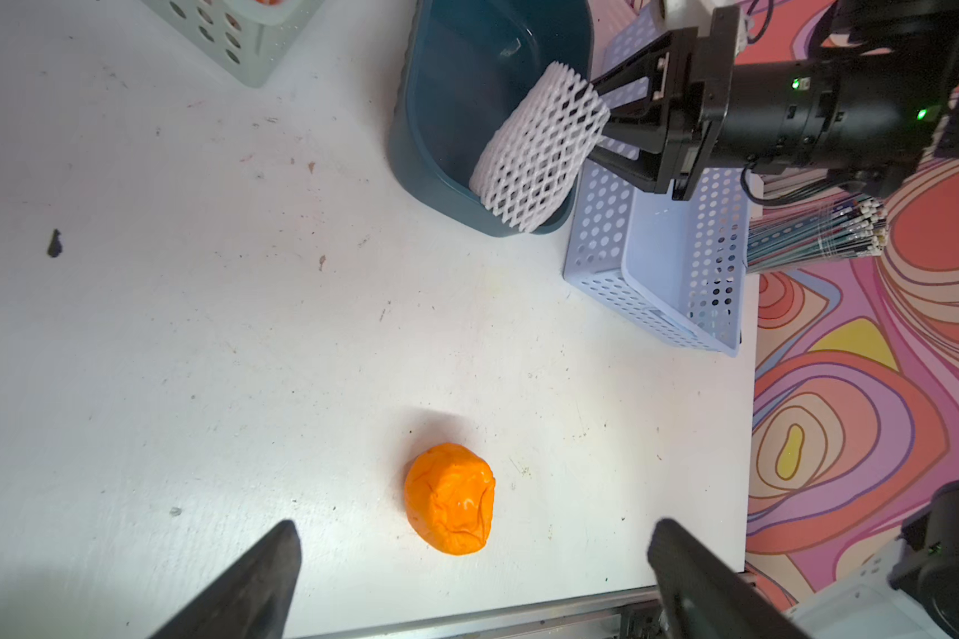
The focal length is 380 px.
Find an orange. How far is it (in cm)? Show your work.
Pixel: (448, 490)
Edges: (404, 495), (493, 502)
Span in pixels = √((493 − 404)² + (502 − 495)²) = 89 px
Actual span ≈ 6.6 cm
Distance = focal length × actual span / span in pixels = 380 × 6.6 / 89 = 28.2 cm
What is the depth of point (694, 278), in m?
0.540
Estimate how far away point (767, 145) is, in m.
0.226
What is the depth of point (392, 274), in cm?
29.6
